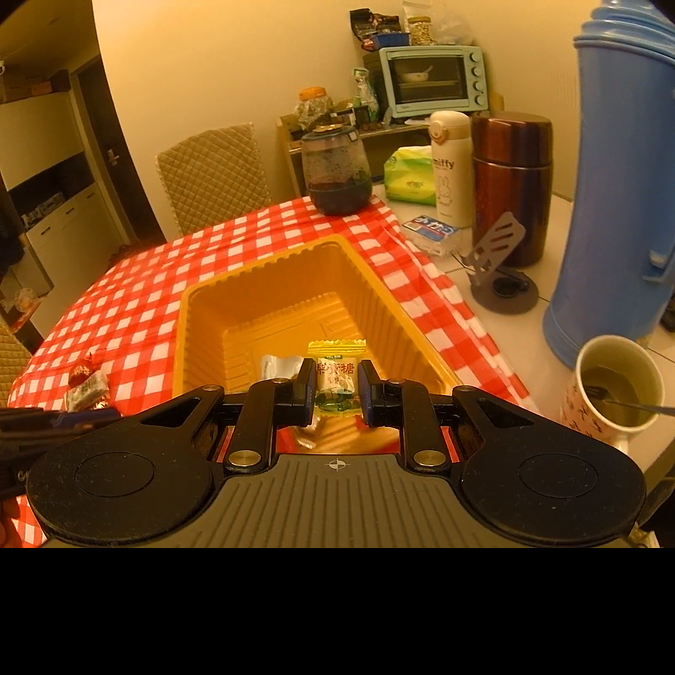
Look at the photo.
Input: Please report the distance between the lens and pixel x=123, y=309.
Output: Approx. 0.491 m.
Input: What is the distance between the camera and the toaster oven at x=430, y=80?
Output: Approx. 0.999 m.
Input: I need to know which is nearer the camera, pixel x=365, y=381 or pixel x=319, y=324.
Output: Pixel x=365, y=381.
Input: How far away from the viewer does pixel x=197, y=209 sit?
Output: Approx. 1.173 m.
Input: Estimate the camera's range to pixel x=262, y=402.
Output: Approx. 0.082 m.
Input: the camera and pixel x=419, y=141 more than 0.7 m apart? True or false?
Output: True.
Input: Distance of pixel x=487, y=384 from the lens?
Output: Approx. 0.252 m.
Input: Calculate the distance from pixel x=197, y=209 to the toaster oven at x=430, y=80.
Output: Approx. 1.073 m.
